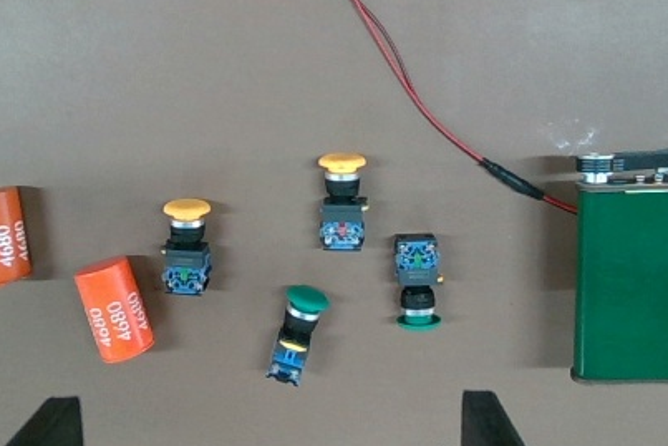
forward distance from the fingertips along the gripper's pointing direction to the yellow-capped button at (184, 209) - 37.4 cm
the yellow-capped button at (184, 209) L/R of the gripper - left
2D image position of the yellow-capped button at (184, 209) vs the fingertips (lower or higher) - higher
